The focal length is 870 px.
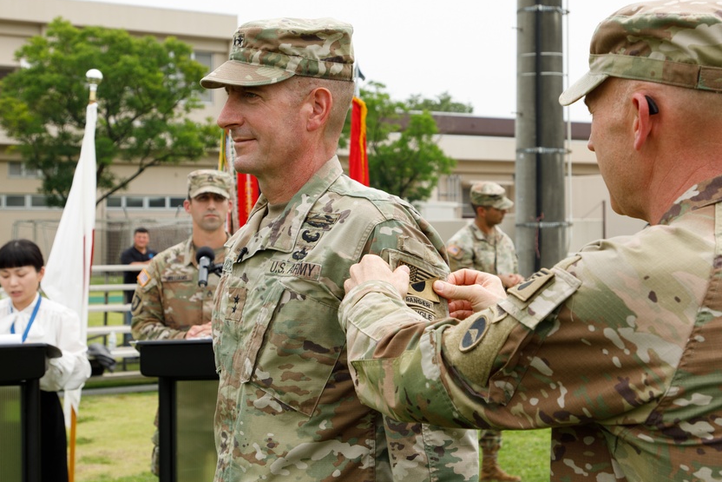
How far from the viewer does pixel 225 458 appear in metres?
2.51

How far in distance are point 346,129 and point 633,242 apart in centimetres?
3349

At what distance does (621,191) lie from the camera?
5.44ft

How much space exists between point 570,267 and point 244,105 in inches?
55.6

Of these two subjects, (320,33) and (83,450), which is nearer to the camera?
(320,33)

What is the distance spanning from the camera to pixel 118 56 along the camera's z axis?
31.1m

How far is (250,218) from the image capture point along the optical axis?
2848mm

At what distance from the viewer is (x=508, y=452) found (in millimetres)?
7785

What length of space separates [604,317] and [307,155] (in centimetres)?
140

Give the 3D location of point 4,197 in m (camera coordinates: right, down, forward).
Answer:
(-15.28, -1.86, 37.43)

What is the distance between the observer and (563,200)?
7.04 m

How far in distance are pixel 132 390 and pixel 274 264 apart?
904cm

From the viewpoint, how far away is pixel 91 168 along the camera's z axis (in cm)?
659

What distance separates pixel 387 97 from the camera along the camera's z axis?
3689cm

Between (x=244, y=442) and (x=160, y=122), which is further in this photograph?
(x=160, y=122)

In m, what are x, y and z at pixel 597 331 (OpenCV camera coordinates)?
(0.39, 0.15, 1.43)

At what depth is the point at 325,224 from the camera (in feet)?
8.21

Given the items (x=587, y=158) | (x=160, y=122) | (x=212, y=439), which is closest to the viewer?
(x=212, y=439)

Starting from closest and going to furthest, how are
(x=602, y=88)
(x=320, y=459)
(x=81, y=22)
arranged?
(x=602, y=88) → (x=320, y=459) → (x=81, y=22)

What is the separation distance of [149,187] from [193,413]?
3643 centimetres

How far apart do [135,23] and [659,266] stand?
131ft

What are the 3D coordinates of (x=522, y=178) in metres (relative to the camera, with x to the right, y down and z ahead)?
(1.30, -0.50, 6.97)

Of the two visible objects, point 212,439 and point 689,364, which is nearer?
point 689,364
